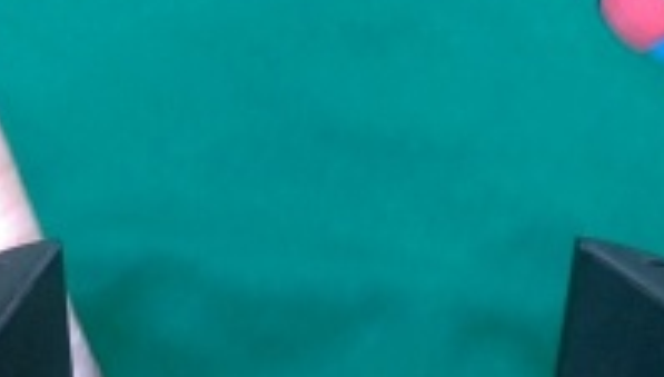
From where this photo was taken, how far away is point (658, 98)? Reply in plain English.
=> Roughly 13.0 cm from the viewpoint.
Does point (658, 368) or point (68, 165) sit farther from the camera? Reply in plain English.
=> Point (68, 165) is more distant.
What's the distance to point (385, 221) from the camera position? Reply in plain English.
=> Roughly 11.9 cm.
Estimate the distance from the camera to point (225, 371). Reply in plain English.
=> Close to 10.7 cm.
